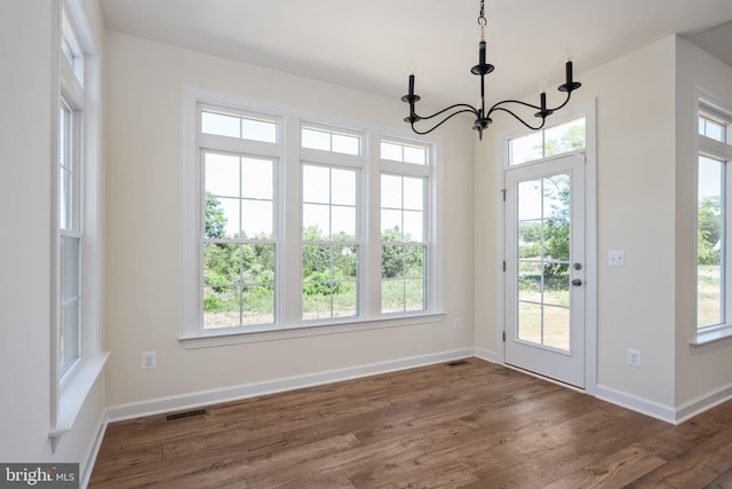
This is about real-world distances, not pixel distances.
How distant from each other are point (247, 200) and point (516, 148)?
2.71 m

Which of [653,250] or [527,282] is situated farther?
[527,282]

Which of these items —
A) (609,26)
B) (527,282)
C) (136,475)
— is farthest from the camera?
(527,282)

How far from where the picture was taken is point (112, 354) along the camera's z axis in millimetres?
2701

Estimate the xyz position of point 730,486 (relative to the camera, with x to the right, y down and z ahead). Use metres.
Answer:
(1.85, 1.22, 1.96)

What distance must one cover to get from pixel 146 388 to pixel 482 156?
12.6 feet

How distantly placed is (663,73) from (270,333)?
3.59 metres

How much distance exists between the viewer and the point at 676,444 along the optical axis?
2387 millimetres

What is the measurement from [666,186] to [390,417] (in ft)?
8.47

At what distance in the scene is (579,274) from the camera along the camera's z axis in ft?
11.0

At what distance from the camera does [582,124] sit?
3352 millimetres

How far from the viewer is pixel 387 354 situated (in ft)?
12.5

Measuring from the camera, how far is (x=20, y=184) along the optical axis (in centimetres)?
118

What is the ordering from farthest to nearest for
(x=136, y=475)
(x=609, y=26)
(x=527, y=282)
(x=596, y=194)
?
1. (x=527, y=282)
2. (x=596, y=194)
3. (x=609, y=26)
4. (x=136, y=475)

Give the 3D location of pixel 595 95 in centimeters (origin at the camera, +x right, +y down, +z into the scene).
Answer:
(191, -124, 322)

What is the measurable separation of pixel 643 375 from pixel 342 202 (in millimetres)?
2789

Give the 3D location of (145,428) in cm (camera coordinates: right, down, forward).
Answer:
(-146, 122, 257)

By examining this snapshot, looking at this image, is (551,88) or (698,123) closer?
(698,123)

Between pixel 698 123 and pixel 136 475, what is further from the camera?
pixel 698 123

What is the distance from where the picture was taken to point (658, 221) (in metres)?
2.82

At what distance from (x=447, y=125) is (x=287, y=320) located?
2642mm

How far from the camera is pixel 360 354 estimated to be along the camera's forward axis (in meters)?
3.68

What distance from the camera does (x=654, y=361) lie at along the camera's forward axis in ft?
9.29
